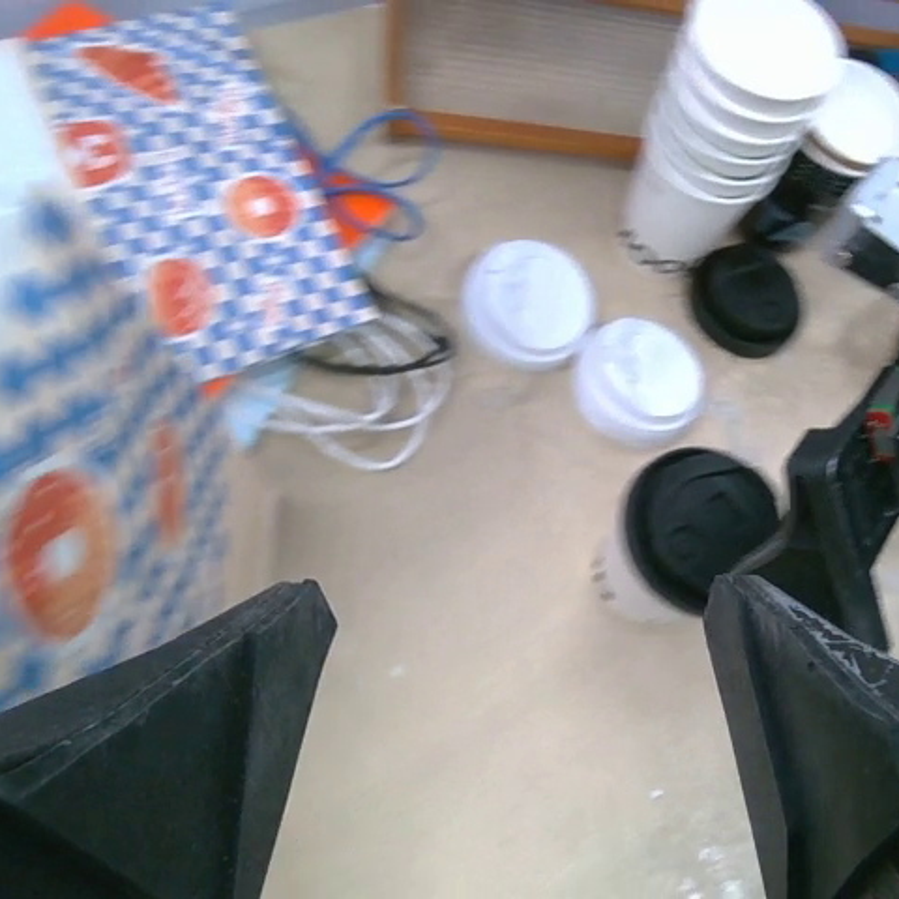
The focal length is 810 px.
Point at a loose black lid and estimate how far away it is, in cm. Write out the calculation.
Location: (748, 302)
Edges: (745, 244), (745, 356)
Span in the image = 356 - 244 = 112 px
True span ~ 8.6 cm
Distance from the camera = focal length * true span / span in the image = 810 * 8.6 / 112 = 62.2 cm
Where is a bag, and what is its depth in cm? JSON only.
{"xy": [66, 487], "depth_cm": 21.5}
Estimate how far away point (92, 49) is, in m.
0.523
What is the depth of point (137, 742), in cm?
8.4
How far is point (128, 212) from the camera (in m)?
0.484
